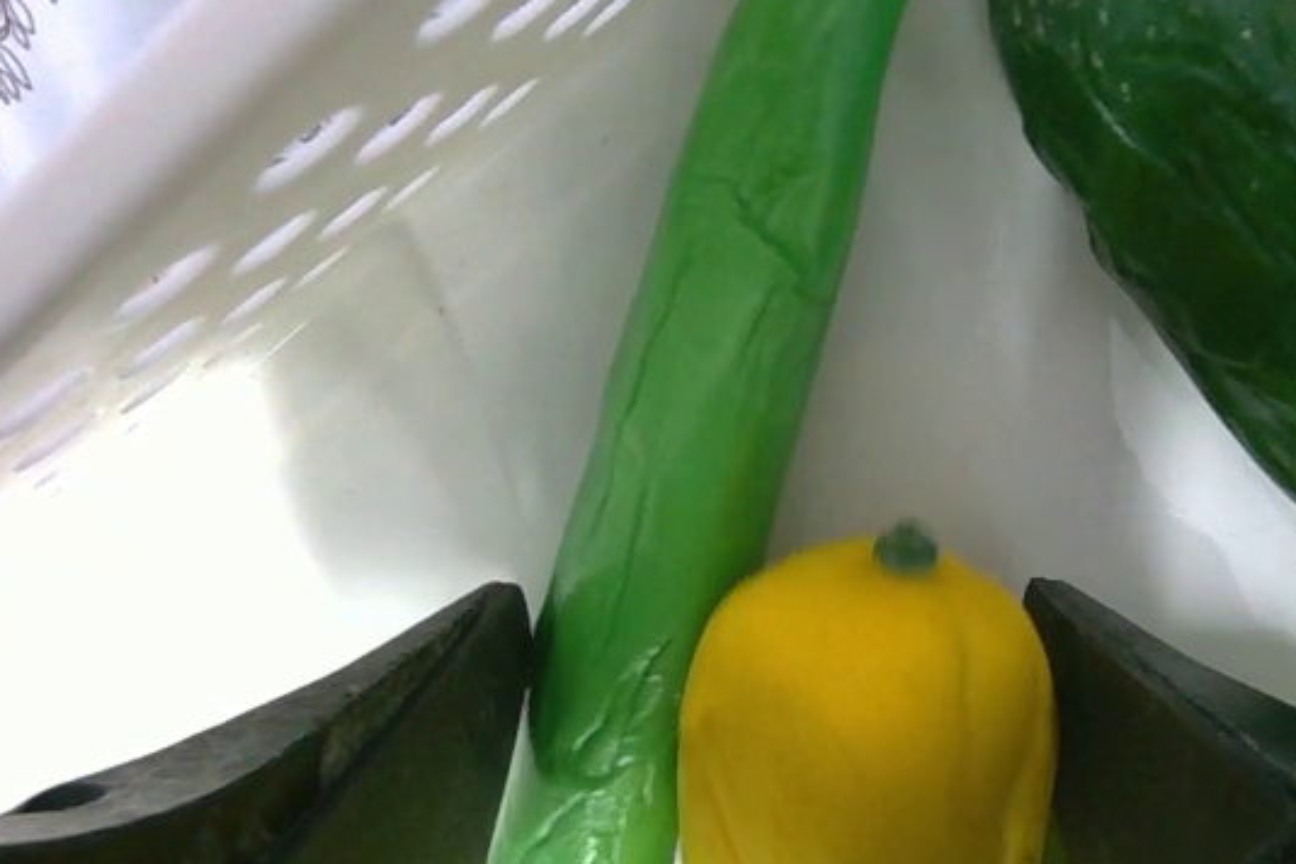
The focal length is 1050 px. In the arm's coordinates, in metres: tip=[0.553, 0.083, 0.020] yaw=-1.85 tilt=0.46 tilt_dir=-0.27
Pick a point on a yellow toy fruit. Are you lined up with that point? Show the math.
Yellow toy fruit: pixel (865, 751)
Where the gripper would land: (773, 599)
Error right in the image ≈ 0.010 m
Error up in the image ≈ 0.008 m (as if seen from straight overhead; perspective puts the point's pixel below the landing spot)
Image right, in the arm's axes = (cos(yaw), sin(yaw)) = (cos(-1.85), sin(-1.85)) = (-0.276, -0.961)
Image up, in the arm's axes = (-sin(yaw), cos(yaw)) = (0.961, -0.276)
Move = error right × image right + error up × image up = 0.010 × (-0.276, -0.961) + 0.008 × (0.961, -0.276) = (0.005, -0.012) m
Target = tip + move = (0.553, 0.083) + (0.005, -0.012) = (0.558, 0.071) m
Distance to move = √(0.005² + (-0.012)²) = 0.013 m
Lined up (within 0.02 m)? 0.013 < 0.02, so yes
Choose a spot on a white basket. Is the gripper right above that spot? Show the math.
White basket: pixel (200, 433)
Where the gripper would land: (773, 599)
Error right in the image ≈ -0.082 m
Error up in the image ≈ 0.022 m
Image right, in the arm's axes = (cos(yaw), sin(yaw)) = (cos(-1.85), sin(-1.85)) = (-0.276, -0.961)
Image up, in the arm's axes = (-sin(yaw), cos(yaw)) = (0.961, -0.276)
Move = error right × image right + error up × image up = -0.082 × (-0.276, -0.961) + 0.022 × (0.961, -0.276) = (0.044, 0.073) m
Target = tip + move = (0.553, 0.083) + (0.044, 0.073) = (0.597, 0.156) m
Distance to move = √(0.044² + 0.073²) = 0.085 m
Lined up (within 0.02 m)? 0.085 ≥ 0.02, so no
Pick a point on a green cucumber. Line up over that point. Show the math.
Green cucumber: pixel (707, 384)
Where the gripper would land: (773, 599)
Error right in the image ≈ -0.007 m
Error up in the image ≈ 0.039 m
Image right, in the arm's axes = (cos(yaw), sin(yaw)) = (cos(-1.85), sin(-1.85)) = (-0.276, -0.961)
Image up, in the arm's axes = (-sin(yaw), cos(yaw)) = (0.961, -0.276)
Move = error right × image right + error up × image up = -0.007 × (-0.276, -0.961) + 0.039 × (0.961, -0.276) = (0.039, -0.004) m
Target = tip + move = (0.553, 0.083) + (0.039, -0.004) = (0.592, 0.079) m
Distance to move = √(0.039² + (-0.004)²) = 0.039 m
Lined up before the move (within 0.02 m)? 0.039 ≥ 0.02, so no
